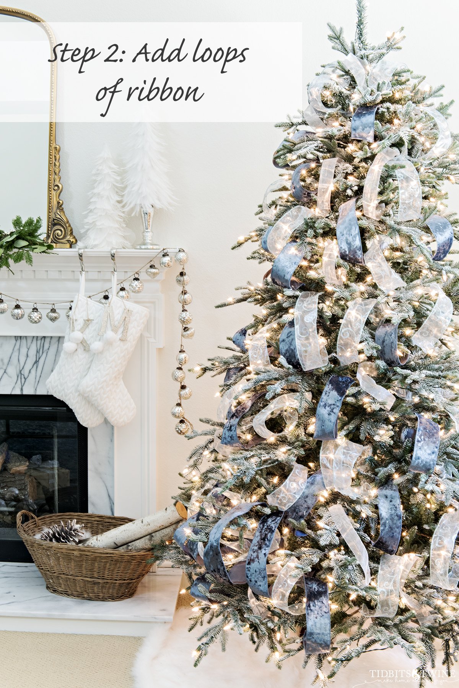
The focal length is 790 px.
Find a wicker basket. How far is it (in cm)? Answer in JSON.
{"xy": [84, 561], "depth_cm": 283.9}
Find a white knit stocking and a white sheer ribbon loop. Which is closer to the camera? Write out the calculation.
White knit stocking: at (78, 359), depth ≈ 308.4 cm
White sheer ribbon loop: at (351, 538), depth ≈ 215.0 cm
Comparison: 215.0 < 308.4
Closer: white sheer ribbon loop
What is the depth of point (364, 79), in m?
2.320
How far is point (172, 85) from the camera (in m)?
3.247
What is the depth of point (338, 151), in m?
2.376
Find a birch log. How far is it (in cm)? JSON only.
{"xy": [134, 529], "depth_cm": 290.5}
